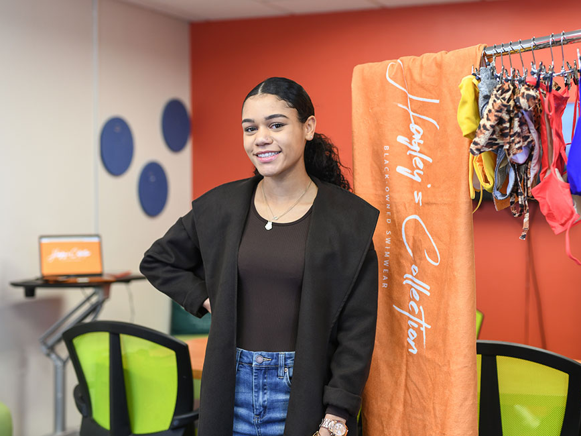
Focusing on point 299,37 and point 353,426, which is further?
point 299,37

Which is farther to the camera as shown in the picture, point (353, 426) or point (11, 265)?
point (11, 265)

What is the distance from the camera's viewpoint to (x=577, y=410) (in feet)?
6.22

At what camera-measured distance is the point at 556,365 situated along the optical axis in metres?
1.91

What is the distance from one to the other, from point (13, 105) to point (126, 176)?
3.36 ft

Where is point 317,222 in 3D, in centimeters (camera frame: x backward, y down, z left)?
(-182, 1, -8)

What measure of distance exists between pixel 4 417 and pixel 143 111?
2360 millimetres

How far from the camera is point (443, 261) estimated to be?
1798 millimetres

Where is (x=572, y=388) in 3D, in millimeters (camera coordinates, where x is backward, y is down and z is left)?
(-1893, 490, -814)

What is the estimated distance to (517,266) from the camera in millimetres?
4197

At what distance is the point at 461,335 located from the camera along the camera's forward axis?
1.75 m

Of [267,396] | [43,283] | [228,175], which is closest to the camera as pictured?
[267,396]

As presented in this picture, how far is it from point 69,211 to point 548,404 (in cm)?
317

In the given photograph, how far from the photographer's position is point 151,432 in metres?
2.46

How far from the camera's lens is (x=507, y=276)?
4234 mm

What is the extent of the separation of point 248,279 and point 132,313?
3.12 m

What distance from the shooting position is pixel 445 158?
179 cm

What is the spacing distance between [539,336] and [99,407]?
2.84 m

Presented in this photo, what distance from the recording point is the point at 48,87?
405 cm

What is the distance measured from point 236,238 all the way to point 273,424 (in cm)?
52

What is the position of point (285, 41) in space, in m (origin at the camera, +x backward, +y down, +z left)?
(-4.83, -1.28, 0.03)

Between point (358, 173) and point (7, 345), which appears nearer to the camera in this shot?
point (358, 173)

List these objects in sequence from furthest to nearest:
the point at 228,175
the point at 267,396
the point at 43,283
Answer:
the point at 228,175 > the point at 43,283 > the point at 267,396
